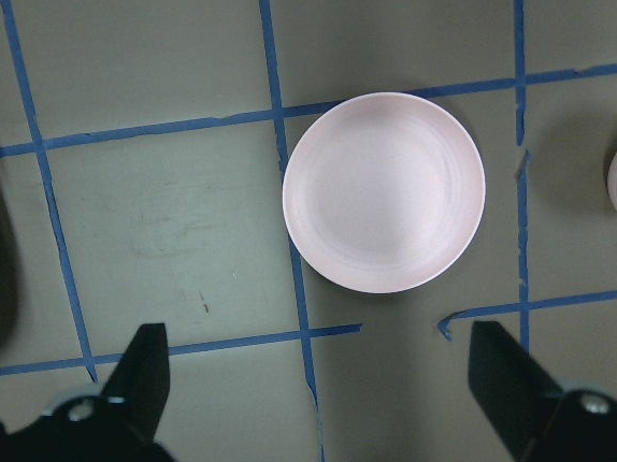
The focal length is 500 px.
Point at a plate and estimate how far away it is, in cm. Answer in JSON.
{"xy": [384, 184], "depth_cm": 51.0}
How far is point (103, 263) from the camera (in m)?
0.53
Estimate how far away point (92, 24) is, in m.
0.47
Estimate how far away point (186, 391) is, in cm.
56.4
